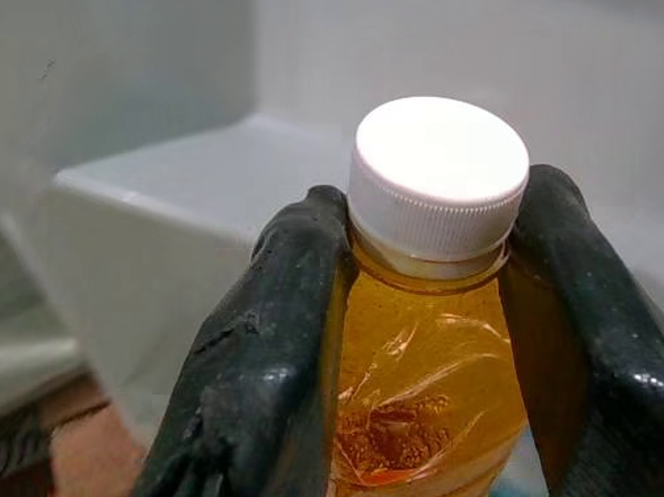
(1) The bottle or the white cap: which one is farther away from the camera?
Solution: the bottle
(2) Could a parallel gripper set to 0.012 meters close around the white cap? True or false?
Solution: false
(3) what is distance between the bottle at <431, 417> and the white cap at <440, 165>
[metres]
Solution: around 0.055 meters
